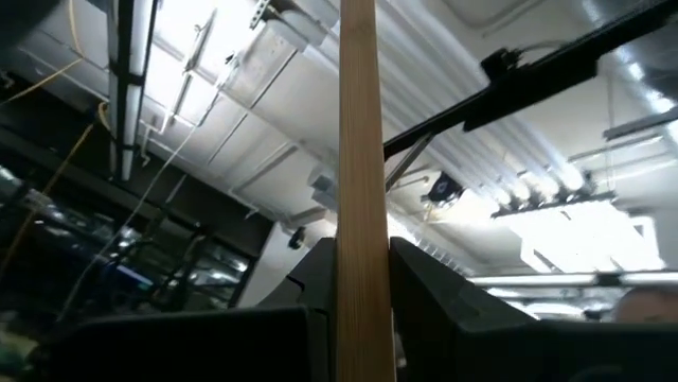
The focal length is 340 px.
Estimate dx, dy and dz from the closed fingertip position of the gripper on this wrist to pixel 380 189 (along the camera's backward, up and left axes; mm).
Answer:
(-1, 21, -3)

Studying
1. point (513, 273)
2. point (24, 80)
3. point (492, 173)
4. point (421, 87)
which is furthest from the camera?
point (24, 80)

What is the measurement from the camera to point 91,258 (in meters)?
3.929

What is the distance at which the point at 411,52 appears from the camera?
1.602 metres

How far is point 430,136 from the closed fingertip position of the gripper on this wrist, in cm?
73.7

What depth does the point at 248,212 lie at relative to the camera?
5.153 metres

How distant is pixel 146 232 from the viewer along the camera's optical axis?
4384 millimetres

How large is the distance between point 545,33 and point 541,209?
1.064m

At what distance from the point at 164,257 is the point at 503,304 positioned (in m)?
4.984

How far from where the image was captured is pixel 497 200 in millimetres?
2379

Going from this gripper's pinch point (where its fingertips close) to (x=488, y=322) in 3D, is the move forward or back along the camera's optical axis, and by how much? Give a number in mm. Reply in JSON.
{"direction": "back", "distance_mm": 52}

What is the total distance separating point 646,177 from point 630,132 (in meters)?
0.699

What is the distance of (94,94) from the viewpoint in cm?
389.9

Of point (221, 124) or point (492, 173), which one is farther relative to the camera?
point (221, 124)

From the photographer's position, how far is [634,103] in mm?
1653

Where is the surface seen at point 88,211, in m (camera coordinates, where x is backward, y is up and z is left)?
(-4.047, -0.206, 3.012)

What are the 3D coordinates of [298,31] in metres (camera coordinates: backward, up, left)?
(-1.729, 0.824, 0.217)

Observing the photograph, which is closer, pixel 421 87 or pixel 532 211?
pixel 421 87

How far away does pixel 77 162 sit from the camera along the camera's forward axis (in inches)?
162.77

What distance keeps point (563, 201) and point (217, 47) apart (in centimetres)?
272.8

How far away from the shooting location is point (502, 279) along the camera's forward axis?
9.226 ft

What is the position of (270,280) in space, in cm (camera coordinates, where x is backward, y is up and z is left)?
(-495.1, -124.4, 101.8)

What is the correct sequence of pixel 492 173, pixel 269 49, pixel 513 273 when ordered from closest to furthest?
1. pixel 492 173
2. pixel 269 49
3. pixel 513 273

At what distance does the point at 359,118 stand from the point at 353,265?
51 mm

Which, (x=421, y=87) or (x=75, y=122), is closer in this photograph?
(x=421, y=87)

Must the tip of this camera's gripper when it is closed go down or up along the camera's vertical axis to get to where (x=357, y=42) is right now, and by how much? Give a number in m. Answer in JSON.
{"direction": "up", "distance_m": 0.077}

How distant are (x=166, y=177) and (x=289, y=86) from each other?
2791mm
